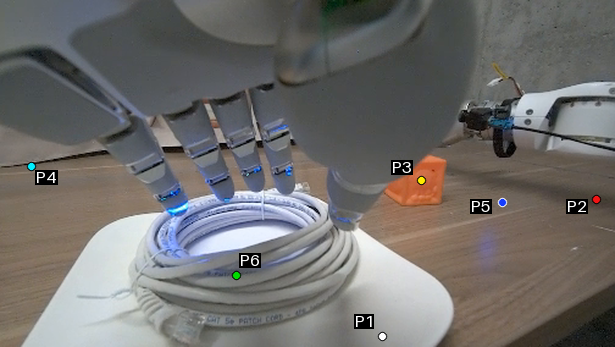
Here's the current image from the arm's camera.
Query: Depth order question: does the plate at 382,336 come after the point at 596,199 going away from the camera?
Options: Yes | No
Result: No
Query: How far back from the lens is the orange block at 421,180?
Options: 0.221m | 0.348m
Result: 0.348m
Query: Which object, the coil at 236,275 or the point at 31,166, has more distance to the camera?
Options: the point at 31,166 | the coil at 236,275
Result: the point at 31,166
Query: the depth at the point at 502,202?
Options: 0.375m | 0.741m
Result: 0.375m
